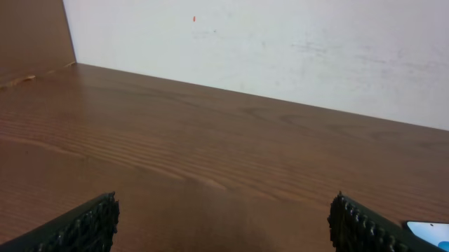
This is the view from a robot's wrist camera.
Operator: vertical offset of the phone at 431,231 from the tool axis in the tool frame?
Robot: down 7.0 in
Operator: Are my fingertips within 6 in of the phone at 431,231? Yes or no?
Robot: no
